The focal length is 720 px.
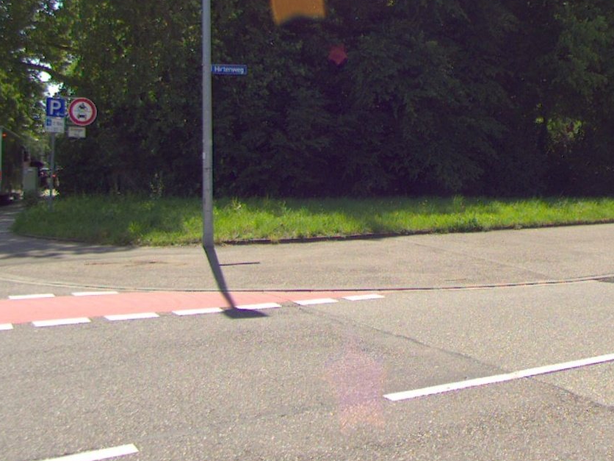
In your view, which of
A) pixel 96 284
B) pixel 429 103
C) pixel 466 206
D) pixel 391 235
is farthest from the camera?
pixel 429 103

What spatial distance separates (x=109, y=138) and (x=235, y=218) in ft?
47.3

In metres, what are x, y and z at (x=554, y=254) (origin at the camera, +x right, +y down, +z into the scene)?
(4.04, 0.39, 11.62)

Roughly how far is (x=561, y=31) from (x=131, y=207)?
16677 mm

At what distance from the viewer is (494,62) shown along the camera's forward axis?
2675 centimetres

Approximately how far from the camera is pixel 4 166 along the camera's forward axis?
31.4 meters

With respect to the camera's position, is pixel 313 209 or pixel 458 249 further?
pixel 313 209

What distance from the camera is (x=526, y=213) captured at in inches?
618

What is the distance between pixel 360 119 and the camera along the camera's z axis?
2577cm

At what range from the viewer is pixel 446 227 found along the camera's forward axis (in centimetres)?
1440

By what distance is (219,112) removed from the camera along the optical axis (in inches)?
1022

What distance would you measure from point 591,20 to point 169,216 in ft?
56.2

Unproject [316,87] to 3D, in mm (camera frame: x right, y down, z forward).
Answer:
(365, -4932, 25769)

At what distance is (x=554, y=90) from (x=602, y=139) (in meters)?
3.16

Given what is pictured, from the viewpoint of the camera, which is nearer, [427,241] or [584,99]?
[427,241]

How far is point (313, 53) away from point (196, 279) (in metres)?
17.2

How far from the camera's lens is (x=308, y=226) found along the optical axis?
43.6ft

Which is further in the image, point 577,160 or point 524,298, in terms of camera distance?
point 577,160

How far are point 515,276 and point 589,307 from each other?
2.41 meters

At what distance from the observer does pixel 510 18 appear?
2739cm

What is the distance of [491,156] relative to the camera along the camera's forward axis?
2683 centimetres

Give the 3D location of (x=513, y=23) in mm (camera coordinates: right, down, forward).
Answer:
(8172, -7825, 27491)

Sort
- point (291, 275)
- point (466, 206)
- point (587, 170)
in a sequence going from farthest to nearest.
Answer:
point (587, 170)
point (466, 206)
point (291, 275)
